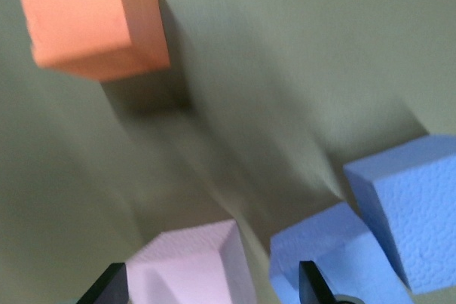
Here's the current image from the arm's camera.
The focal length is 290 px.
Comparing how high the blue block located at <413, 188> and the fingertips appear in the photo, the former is higher.
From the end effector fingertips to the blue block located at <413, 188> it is 10.9 centimetres.
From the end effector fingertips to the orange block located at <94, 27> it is 14.7 centimetres.
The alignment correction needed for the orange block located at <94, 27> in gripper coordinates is 6.4 centimetres left and 13.2 centimetres up.
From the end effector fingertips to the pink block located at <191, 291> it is 1.8 centimetres.
